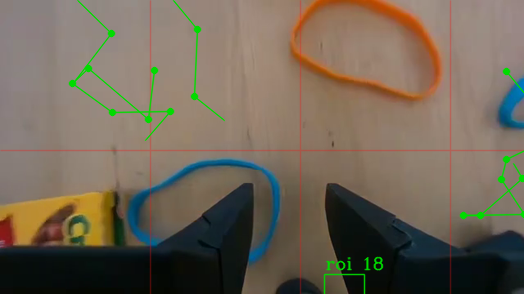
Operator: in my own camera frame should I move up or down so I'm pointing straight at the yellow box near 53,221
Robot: Down, in its own frame.
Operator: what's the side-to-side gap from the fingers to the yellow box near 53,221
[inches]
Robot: 4.0 in left to line up with the yellow box near 53,221.
